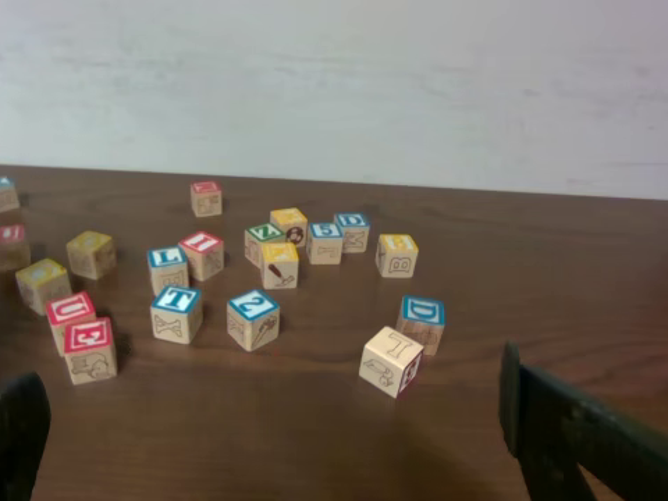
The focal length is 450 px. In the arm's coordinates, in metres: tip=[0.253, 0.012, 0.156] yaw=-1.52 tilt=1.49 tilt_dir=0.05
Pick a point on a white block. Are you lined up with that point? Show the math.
White block: pixel (391, 361)
Going straight down, the gripper lands: below the image
Offset right in the image ~ 0.080 m
Offset up in the image ~ 0.157 m
Image right, in the arm's axes = (cos(yaw), sin(yaw)) = (cos(-1.52), sin(-1.52)) = (0.051, -0.999)
Image up, in the arm's axes = (-sin(yaw), cos(yaw)) = (0.999, 0.051)
Move = offset right * image right + offset up * image up = 0.080 * (0.051, -0.999) + 0.157 * (0.999, 0.051) = (0.161, -0.072) m
Target = tip + move = (0.253, 0.012) + (0.161, -0.072) = (0.414, -0.060) m
Length of the move = sqrt(0.161**2 + (-0.072)**2) = 0.176 m
Lined up (within 0.02 m)? 0.176 >= 0.02, so no
